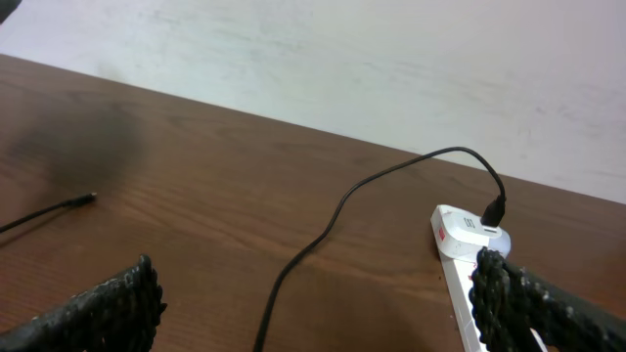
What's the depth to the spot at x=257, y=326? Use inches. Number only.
10.2
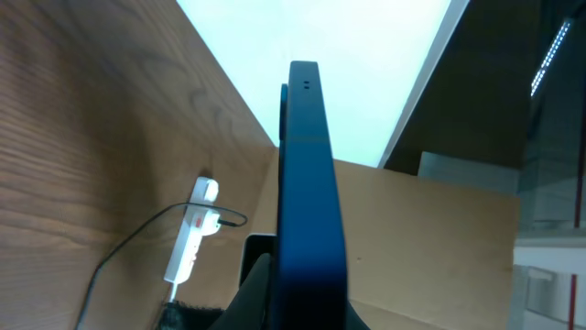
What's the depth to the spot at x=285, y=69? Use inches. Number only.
21.1
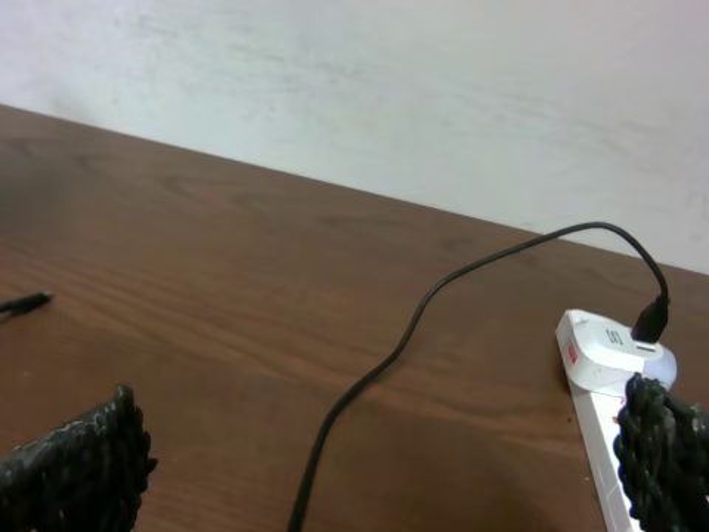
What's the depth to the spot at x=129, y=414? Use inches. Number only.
3.6
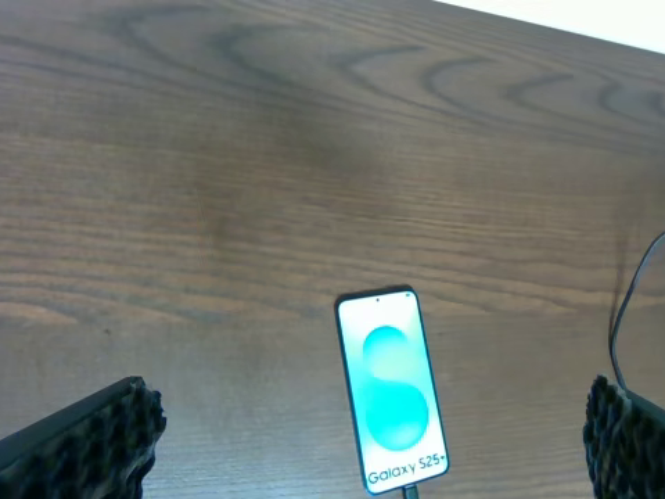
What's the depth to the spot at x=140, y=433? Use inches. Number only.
3.9
